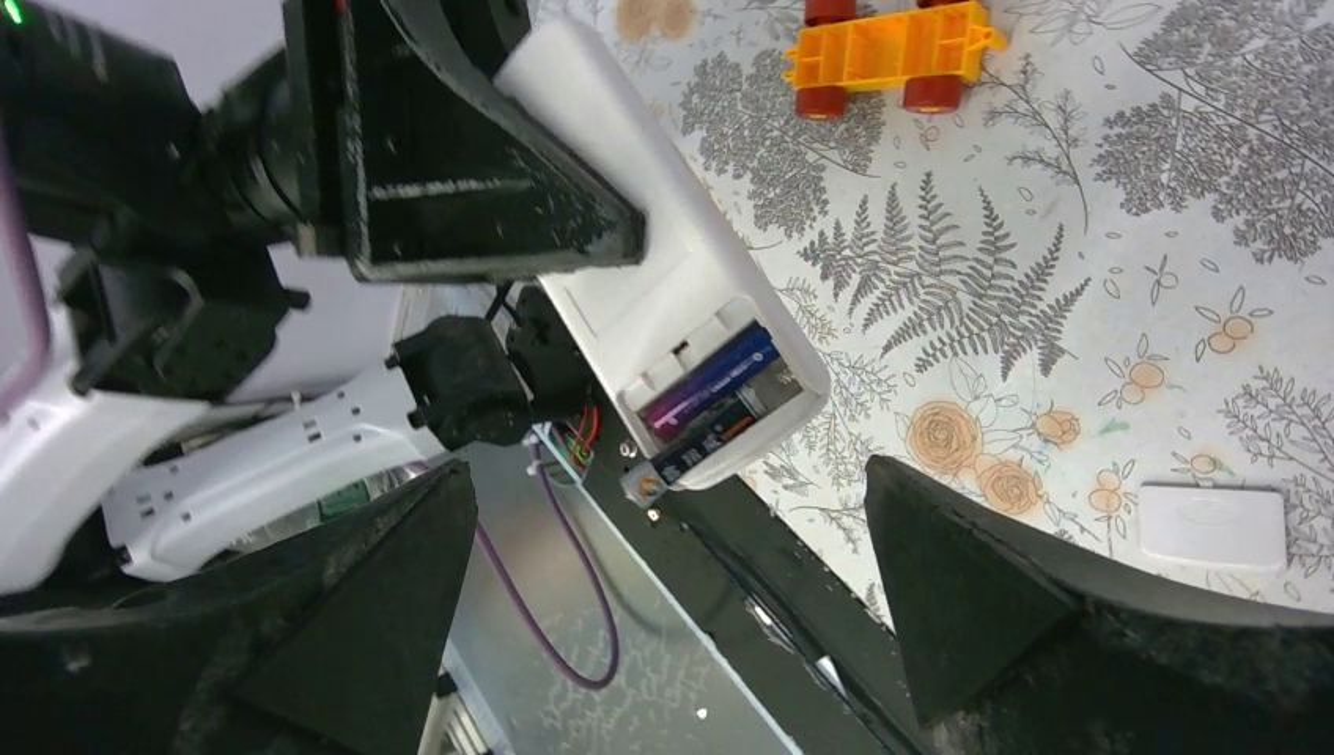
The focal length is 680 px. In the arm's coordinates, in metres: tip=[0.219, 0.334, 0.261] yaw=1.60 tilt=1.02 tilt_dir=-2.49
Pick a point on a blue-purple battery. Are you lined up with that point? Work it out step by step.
Blue-purple battery: pixel (748, 353)
Going straight down, the gripper lands at: (753, 448)
Offset right in the image ≈ -0.002 m
Offset up in the image ≈ 0.023 m
Image right, in the arm's axes = (cos(yaw), sin(yaw)) = (cos(1.60), sin(1.60)) = (-0.029, 1.000)
Image up, in the arm's axes = (-sin(yaw), cos(yaw)) = (-1.000, -0.029)
Move = offset right × image right + offset up × image up = -0.002 × (-0.029, 1.000) + 0.023 × (-1.000, -0.029) = (-0.023, -0.003) m
New position = tip + move = (0.219, 0.334) + (-0.023, -0.003) = (0.196, 0.331) m
Distance to move = √((-0.023)² + (-0.003)²) = 0.023 m
Lined up (within 0.02 m)? 0.023 ≥ 0.02, so no
